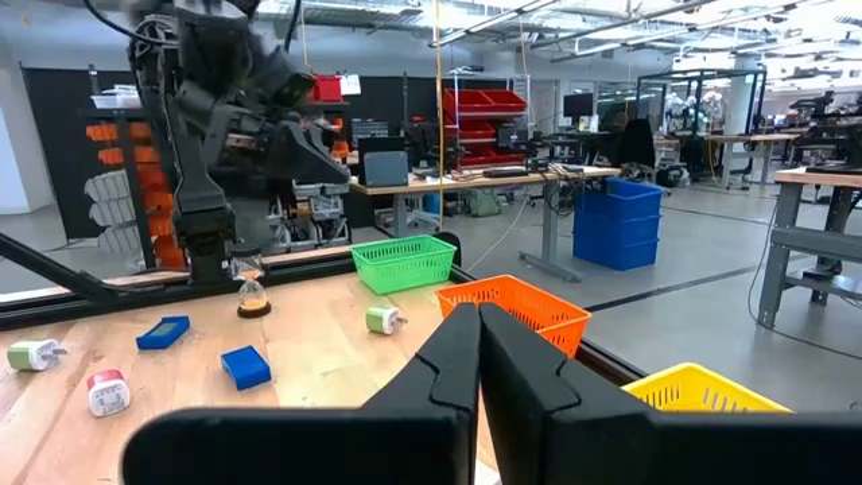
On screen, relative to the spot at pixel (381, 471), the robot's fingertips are higher.
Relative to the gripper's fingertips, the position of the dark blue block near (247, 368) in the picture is lower.
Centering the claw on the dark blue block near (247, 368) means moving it 20.6 cm to the left and 21.8 cm down.
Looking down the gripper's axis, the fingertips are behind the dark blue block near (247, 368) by 28.3 cm.
